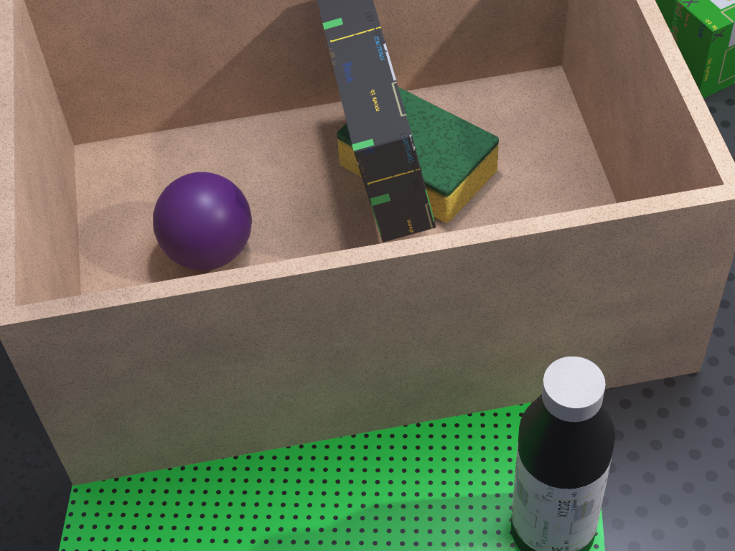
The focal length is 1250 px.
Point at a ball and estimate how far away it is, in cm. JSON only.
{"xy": [202, 221], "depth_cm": 81.7}
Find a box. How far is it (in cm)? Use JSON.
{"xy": [376, 118], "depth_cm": 77.1}
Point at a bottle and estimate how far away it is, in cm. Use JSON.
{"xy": [563, 460], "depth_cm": 63.2}
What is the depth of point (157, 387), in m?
0.706
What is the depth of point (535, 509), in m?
0.678
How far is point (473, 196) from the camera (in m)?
0.894
